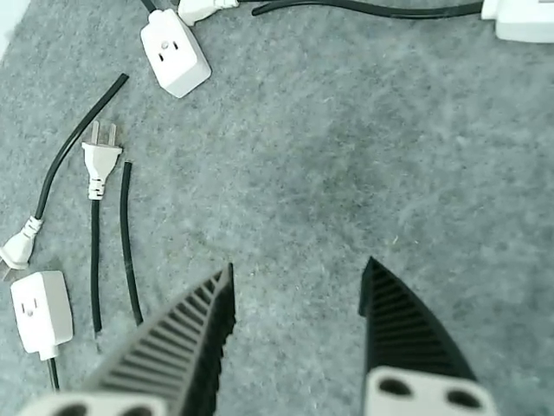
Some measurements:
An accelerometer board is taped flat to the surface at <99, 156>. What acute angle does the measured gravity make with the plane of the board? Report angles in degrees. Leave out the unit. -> 13
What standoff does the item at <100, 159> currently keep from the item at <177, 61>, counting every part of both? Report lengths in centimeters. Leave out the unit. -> 4.5
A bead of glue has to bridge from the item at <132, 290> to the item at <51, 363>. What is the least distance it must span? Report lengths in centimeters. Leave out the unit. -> 7.2
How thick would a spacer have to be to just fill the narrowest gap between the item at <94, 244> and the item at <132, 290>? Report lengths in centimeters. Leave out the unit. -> 2.0
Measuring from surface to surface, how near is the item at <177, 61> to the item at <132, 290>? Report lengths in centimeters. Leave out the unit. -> 5.5
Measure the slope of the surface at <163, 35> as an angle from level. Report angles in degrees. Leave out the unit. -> 3
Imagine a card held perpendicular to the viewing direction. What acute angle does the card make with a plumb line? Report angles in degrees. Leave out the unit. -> 66
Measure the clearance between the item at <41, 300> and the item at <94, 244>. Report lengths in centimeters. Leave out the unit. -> 1.8
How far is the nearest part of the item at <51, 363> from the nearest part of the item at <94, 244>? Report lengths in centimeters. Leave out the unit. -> 3.5
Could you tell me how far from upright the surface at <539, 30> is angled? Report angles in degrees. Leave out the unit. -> 6
